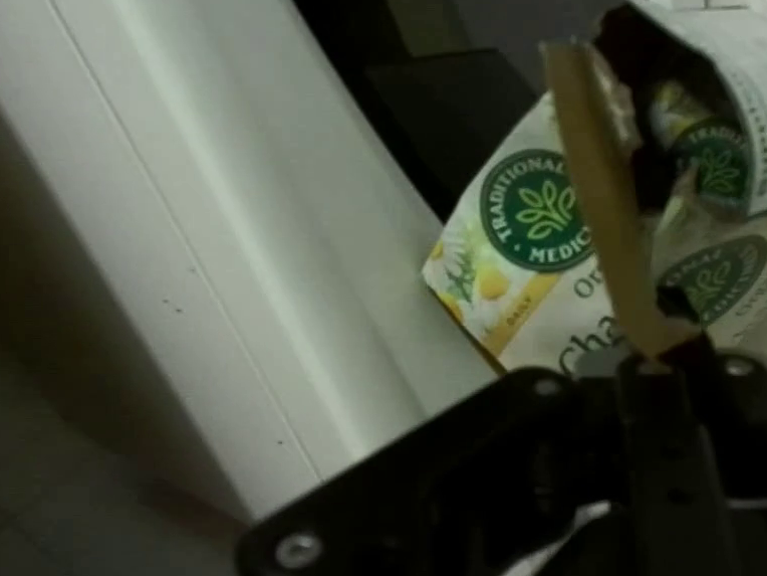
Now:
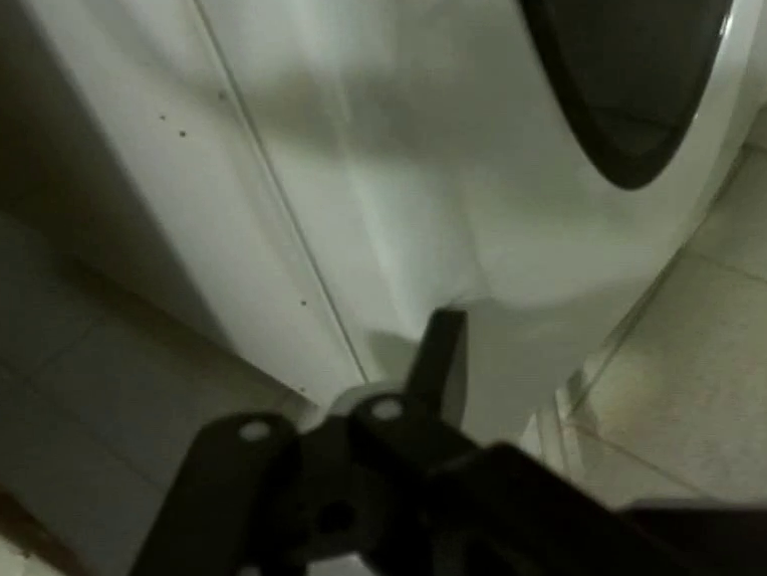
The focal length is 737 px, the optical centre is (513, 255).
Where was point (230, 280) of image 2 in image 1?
[233, 440]
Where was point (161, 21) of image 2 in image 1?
[148, 224]
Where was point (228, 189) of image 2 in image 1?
[211, 348]
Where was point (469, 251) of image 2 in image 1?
[386, 368]
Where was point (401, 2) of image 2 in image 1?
[284, 179]
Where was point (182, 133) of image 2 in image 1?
[176, 309]
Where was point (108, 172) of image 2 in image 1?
[145, 365]
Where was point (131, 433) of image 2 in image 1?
out of view
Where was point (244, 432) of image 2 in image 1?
on the gripper
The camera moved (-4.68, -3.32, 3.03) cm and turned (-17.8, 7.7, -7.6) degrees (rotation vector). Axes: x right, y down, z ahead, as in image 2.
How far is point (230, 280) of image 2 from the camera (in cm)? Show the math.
Same point in image 1: (233, 440)
Lens distortion: small
Corrected for the turn = (233, 440) rotated by (17.8, -7.7, 7.6) degrees = (112, 165)
Shift in x = 112 - 230 = -118 px
Pixels from centre = 112 - 513 = -401 px
Depth = (focal length · move right - pixels from centre · move ahead) / shift = (737 · (-4.68) - (-401) · 3.03) / (-118) = (-3449.16 - (-1215.03)) / (-118) = -2234.13 / (-118) = 18.9 cm
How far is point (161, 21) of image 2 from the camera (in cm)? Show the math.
Same point in image 1: (148, 224)
Lens distortion: small
Corrected for the turn = (148, 224) rotated by (17.8, -7.7, 7.6) degrees = (4, -95)
Shift in x = 4 - 161 = -157 px
Pixels from centre = 4 - 513 = -509 px
Depth = (focal length · move right - pixels from centre · move ahead) / shift = (737 · (-4.68) - (-509) · 3.03) / (-157) = (-3449.16 - (-1542.27)) / (-157) = -1906.89 / (-157) = 12.1 cm
